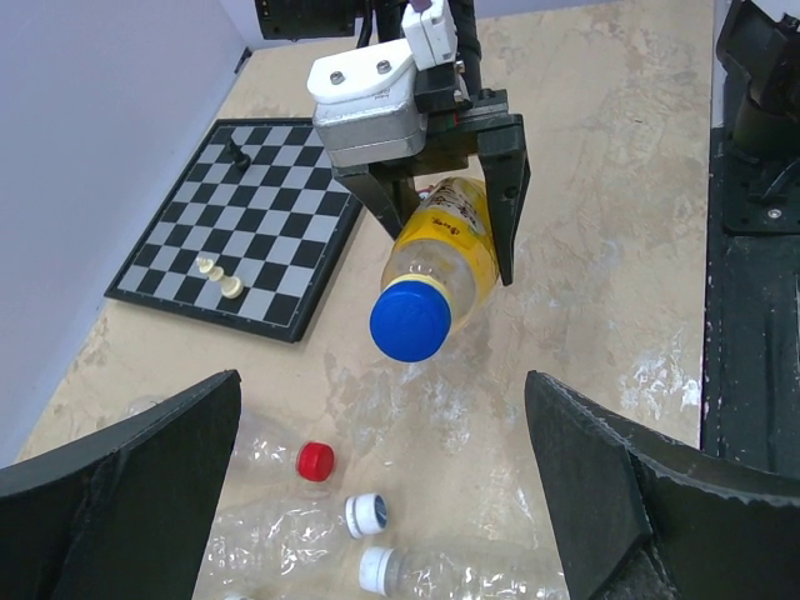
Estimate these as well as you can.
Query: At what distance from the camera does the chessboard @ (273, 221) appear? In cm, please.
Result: 59.2 cm
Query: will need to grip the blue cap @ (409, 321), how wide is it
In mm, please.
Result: 30 mm
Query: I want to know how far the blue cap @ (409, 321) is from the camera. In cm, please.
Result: 19.0 cm
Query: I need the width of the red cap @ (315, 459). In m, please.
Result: 0.033 m
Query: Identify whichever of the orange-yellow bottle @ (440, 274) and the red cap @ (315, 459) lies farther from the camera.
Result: the red cap
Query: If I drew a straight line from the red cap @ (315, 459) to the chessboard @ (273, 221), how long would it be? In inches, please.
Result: 12.1 in
